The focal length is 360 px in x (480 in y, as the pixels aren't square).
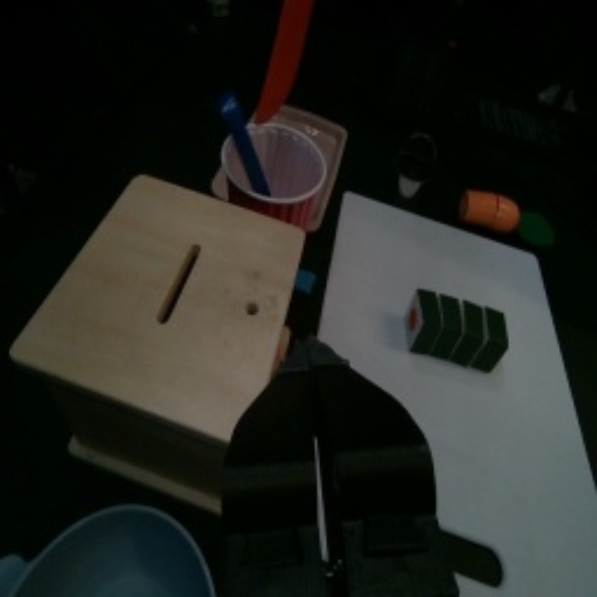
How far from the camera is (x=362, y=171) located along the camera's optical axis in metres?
0.535

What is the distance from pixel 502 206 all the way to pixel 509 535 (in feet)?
1.069

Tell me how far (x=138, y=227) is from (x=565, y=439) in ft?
1.308

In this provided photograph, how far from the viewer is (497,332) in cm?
34.1

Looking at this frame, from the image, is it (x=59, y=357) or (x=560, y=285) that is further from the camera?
(x=560, y=285)

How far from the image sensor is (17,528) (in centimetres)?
24.9

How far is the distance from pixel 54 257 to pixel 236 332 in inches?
10.88

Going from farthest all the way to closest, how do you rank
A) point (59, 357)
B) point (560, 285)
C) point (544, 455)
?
1. point (560, 285)
2. point (544, 455)
3. point (59, 357)

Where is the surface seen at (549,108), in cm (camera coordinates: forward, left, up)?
(74.1, -51.9, 29.9)

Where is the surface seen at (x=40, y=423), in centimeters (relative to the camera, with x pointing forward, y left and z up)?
(28.9, 21.1, -7.5)

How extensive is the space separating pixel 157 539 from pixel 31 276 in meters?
0.264

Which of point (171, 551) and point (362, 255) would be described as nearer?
point (171, 551)

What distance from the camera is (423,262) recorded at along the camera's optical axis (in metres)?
0.440

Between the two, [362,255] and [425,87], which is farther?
[425,87]

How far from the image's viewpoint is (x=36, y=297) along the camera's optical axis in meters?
0.348

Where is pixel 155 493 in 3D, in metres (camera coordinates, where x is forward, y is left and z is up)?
(0.273, 0.111, -0.111)

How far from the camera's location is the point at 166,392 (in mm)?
195

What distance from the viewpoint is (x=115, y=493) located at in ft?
0.883

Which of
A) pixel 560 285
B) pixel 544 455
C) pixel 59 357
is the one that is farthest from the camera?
pixel 560 285

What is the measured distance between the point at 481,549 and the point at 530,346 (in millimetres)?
193

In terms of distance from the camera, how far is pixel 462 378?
0.356m

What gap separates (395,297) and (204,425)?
26.9cm

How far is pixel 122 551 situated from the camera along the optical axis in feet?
0.747
